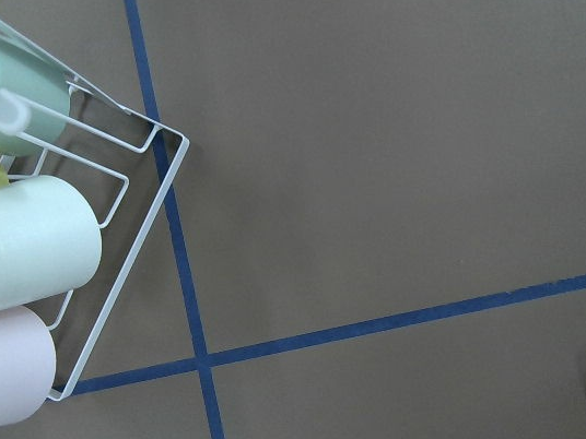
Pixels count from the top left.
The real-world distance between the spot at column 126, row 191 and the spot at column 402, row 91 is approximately 9.2 inches.
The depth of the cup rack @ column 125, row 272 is 15.8 inches.
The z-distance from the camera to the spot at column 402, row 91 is 15.7 inches.
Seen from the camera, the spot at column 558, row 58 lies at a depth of 15.4 inches.
